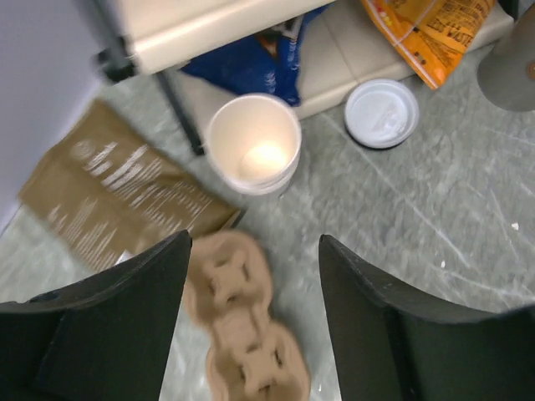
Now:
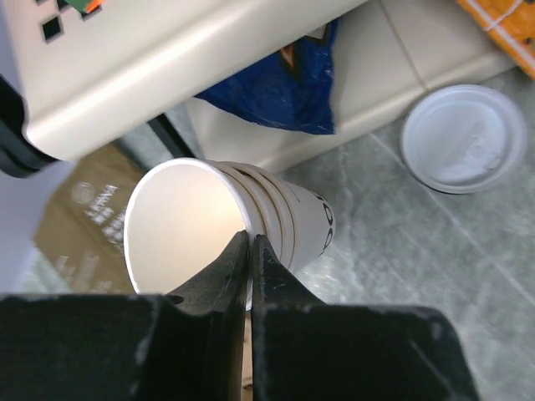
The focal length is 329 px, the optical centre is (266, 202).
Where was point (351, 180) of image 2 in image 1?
[309, 144]
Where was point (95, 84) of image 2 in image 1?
[184, 23]
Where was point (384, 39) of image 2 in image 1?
[331, 49]
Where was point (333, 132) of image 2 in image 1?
[299, 104]
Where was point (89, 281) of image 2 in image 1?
[83, 225]
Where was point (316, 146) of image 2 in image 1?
hidden
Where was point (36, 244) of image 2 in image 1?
[21, 200]
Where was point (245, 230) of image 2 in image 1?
moved
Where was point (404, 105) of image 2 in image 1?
[344, 93]
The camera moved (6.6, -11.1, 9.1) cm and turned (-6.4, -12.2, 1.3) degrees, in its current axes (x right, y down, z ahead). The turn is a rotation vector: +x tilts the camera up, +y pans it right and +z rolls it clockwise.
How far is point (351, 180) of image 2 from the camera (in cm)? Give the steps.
In image 1: (309, 144)
Lens distortion: small
Without the rotation = (309, 144) rotated by (6.4, 12.2, -1.3) degrees = (384, 99)
Shift in y = 99 - 180 = -81 px
Pixels from centre = 99 - 202 = -103 px
Depth = (focal length × move down - pixels from centre × move ahead) / shift = (329 × (-11.1) - (-103) × 9.1) / (-81) = (-3651.9 - (-937.3)) / (-81) = -2714.6 / (-81) = 33.5 cm
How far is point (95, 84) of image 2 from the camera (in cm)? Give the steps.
In image 1: (184, 23)
Lens distortion: small
Without the rotation = (184, 23) rotated by (6.4, 12.2, -1.3) degrees = (248, -20)
Shift in x = 248 - 95 = 153 px
Pixels from centre = 248 - 266 = -18 px
Depth = (focal length × move right - pixels from centre × move ahead) / shift = (329 × 6.6 - (-18) × 9.1) / 153 = (2171.4 - (-163.8)) / 153 = 2335.2 / 153 = 15.3 cm
